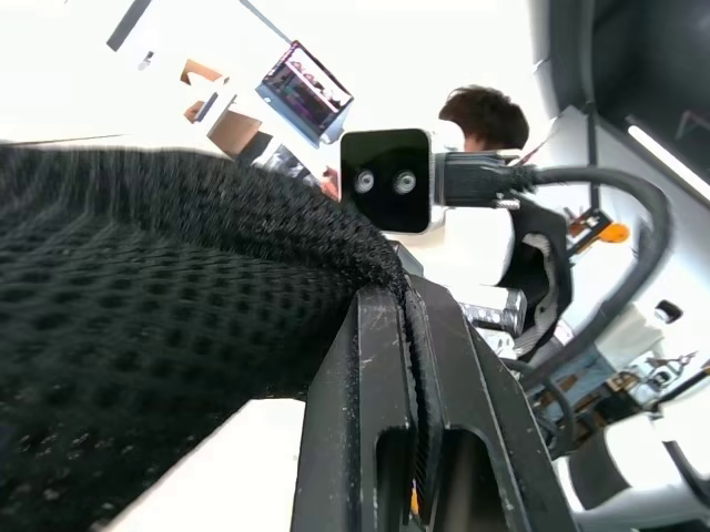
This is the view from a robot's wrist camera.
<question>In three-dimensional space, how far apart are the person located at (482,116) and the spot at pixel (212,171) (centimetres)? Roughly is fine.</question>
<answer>about 91 centimeters</answer>
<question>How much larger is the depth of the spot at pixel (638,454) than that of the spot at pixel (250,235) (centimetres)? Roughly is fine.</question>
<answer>about 18 centimeters</answer>
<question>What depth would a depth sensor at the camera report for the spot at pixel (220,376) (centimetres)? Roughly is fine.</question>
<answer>about 7 centimeters</answer>
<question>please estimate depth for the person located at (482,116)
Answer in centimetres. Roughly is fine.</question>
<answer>about 91 centimeters</answer>
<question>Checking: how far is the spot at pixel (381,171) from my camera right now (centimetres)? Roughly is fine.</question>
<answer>about 17 centimeters</answer>
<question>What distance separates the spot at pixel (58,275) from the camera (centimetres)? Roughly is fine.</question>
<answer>about 7 centimeters</answer>
